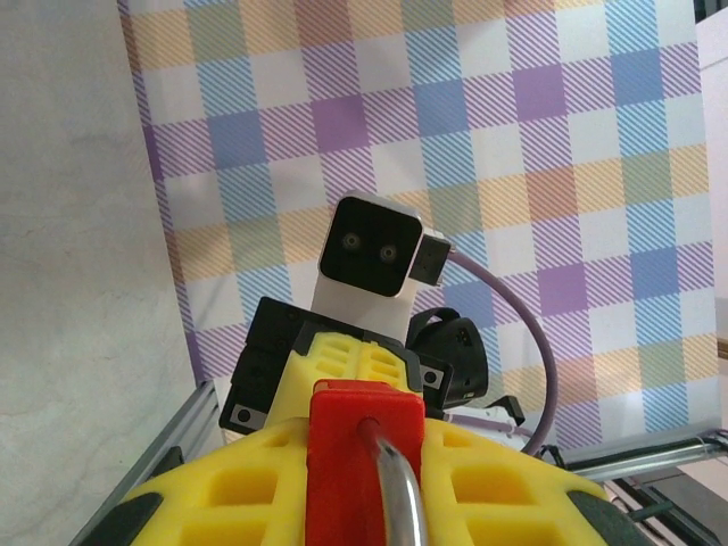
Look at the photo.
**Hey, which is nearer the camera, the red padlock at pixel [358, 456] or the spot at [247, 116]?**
red padlock at pixel [358, 456]

